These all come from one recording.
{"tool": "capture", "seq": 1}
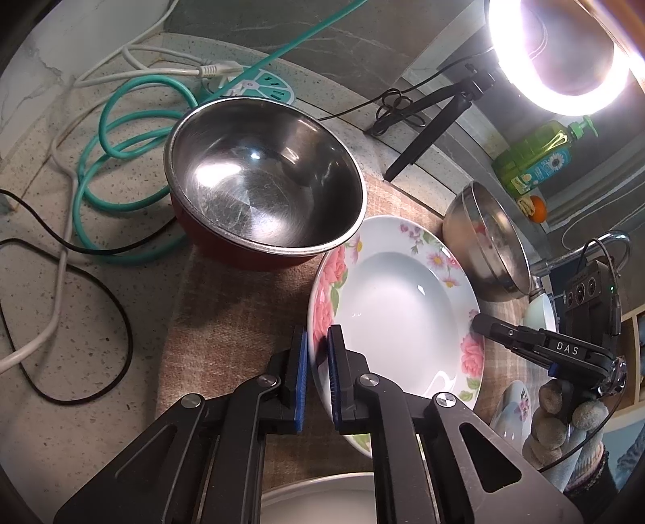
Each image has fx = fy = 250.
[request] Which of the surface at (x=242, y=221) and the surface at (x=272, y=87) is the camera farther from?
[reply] Of the surface at (x=242, y=221) and the surface at (x=272, y=87), the camera is farther from the surface at (x=272, y=87).
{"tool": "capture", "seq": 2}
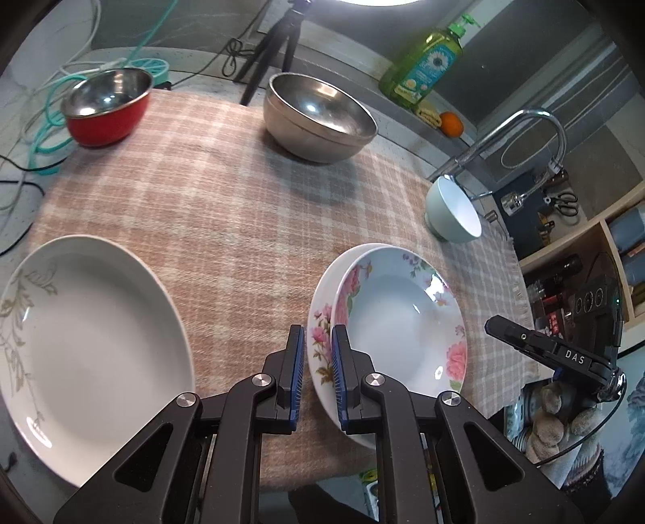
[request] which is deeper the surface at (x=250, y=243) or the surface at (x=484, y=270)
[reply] Measured from the camera, the farther of the surface at (x=250, y=243) and the surface at (x=484, y=270) is the surface at (x=484, y=270).
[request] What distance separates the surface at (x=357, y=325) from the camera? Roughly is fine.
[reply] The surface at (x=357, y=325) appears at a camera distance of 21 cm.
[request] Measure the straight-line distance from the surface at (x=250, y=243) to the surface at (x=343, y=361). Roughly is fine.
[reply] The segment joining the surface at (x=250, y=243) and the surface at (x=343, y=361) has a length of 15 cm.
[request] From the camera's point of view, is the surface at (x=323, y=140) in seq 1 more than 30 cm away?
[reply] No.
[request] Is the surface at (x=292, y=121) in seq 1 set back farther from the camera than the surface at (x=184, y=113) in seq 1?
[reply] No.
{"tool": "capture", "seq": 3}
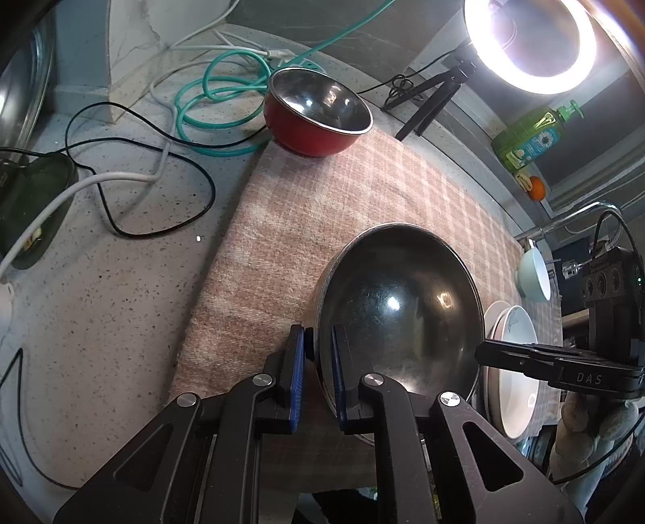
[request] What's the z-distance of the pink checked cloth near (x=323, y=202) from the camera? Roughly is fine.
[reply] The picture puts the pink checked cloth near (x=323, y=202) at a depth of 22 cm.
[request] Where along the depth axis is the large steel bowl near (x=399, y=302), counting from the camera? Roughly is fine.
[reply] The large steel bowl near (x=399, y=302) appears at a camera distance of 18 cm.
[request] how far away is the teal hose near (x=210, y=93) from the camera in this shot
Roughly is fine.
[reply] Looking through the camera, the teal hose near (x=210, y=93) is about 22 cm away.
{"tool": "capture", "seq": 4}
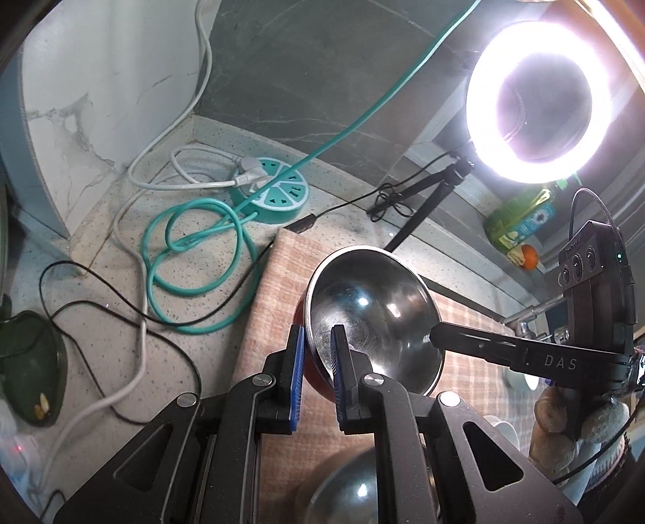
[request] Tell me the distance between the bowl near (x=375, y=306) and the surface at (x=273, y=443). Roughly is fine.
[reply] As the crow flies, the bowl near (x=375, y=306) to the surface at (x=273, y=443) is 16 cm.
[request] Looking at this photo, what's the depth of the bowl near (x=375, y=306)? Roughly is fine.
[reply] The bowl near (x=375, y=306) is at a depth of 18 cm.
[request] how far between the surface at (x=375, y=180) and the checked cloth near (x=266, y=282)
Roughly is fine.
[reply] Measured in 3D, the distance from the surface at (x=375, y=180) to the checked cloth near (x=266, y=282) is 28 cm.
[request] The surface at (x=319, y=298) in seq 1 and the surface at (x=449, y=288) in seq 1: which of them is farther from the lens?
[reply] Of the surface at (x=319, y=298) in seq 1 and the surface at (x=449, y=288) in seq 1, the one sitting further away is the surface at (x=449, y=288) in seq 1.
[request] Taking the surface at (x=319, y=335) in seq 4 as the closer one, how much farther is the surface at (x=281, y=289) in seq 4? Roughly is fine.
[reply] From the viewpoint, the surface at (x=281, y=289) in seq 4 is farther than the surface at (x=319, y=335) in seq 4 by approximately 11 cm.
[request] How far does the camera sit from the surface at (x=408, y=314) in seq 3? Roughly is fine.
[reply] The picture puts the surface at (x=408, y=314) in seq 3 at a depth of 18 cm.
